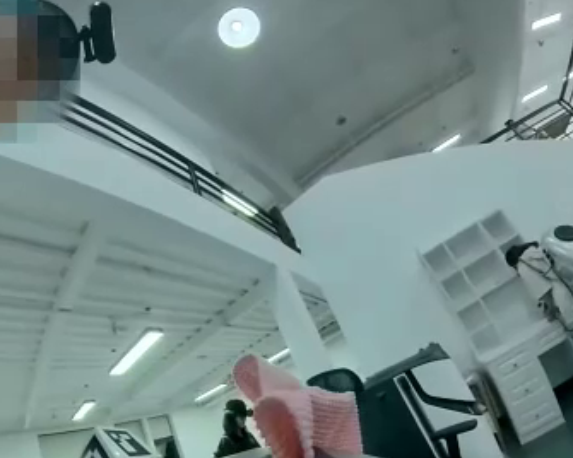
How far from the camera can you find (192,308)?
3007mm

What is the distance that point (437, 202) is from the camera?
9.518 feet

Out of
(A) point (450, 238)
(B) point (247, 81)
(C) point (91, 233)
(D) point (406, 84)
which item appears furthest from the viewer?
(D) point (406, 84)

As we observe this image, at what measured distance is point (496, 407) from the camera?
163.9 centimetres

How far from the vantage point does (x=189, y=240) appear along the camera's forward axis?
195.5 centimetres

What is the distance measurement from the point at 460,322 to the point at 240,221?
93.72 inches

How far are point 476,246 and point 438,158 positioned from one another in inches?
51.48

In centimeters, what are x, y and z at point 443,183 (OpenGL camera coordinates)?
(185.5, 63.7, -294.7)

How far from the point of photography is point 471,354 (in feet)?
6.692

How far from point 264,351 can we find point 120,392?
2996mm

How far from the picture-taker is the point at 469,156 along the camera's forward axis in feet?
9.593

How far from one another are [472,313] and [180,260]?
9.573ft

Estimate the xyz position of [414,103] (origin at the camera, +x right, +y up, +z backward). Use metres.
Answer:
(3.164, 3.384, -6.405)

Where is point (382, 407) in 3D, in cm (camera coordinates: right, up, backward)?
(56.0, -98.6, -117.7)

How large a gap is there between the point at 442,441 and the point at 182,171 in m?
3.271

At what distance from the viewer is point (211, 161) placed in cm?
489.3

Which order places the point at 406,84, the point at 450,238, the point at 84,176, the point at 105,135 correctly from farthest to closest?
the point at 406,84
the point at 450,238
the point at 105,135
the point at 84,176

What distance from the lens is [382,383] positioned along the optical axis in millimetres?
1263

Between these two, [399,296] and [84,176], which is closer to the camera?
[84,176]

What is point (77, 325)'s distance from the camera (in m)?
2.204

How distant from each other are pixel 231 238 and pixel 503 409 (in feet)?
10.073

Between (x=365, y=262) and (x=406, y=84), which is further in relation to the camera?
(x=406, y=84)

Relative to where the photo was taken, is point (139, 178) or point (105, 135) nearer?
point (139, 178)
